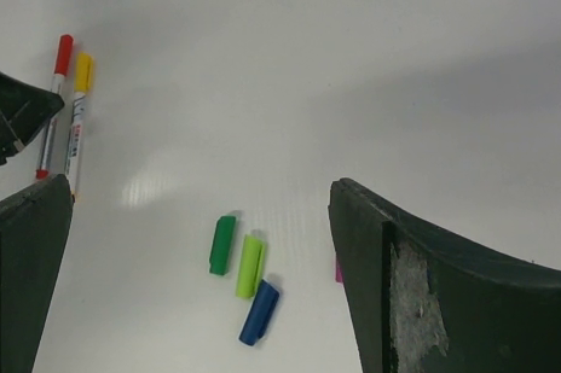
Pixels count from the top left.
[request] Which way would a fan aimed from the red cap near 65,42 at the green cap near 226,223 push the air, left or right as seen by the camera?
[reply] right
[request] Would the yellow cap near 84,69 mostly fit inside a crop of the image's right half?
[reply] no
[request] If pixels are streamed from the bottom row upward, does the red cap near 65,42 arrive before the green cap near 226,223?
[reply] no
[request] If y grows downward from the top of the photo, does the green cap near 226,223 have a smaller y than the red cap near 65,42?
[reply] no
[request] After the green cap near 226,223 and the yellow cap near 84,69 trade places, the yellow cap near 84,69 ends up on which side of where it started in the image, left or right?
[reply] right
